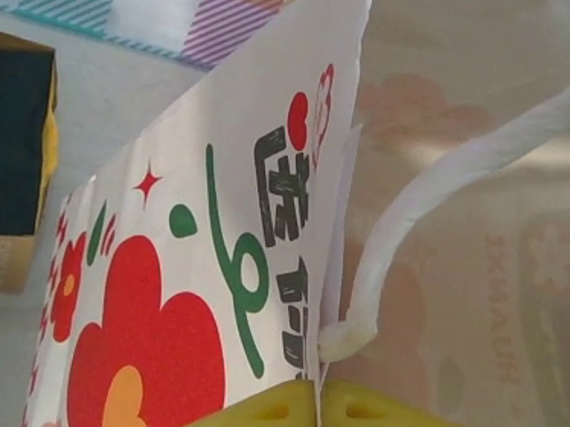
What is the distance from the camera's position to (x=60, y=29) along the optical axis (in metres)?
0.634

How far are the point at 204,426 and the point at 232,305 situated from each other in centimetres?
5.6

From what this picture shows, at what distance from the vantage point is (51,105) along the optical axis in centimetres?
46.7

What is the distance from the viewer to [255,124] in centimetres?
13.1

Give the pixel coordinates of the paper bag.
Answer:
(160, 322)

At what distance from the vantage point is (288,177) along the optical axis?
0.388 ft

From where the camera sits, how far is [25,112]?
454 millimetres

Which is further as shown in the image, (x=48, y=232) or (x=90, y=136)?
(x=90, y=136)

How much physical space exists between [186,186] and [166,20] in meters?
0.561

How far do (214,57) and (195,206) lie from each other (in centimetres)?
59.3

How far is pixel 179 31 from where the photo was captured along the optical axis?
67.7cm

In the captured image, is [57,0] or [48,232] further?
[57,0]

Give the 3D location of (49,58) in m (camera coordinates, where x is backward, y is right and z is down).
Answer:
(-0.484, -0.189, -0.125)

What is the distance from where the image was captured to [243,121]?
0.136 meters

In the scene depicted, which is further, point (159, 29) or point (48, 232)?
point (159, 29)

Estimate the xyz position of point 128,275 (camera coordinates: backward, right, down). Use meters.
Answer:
(-0.181, -0.046, 0.018)

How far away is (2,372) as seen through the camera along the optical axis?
360 millimetres
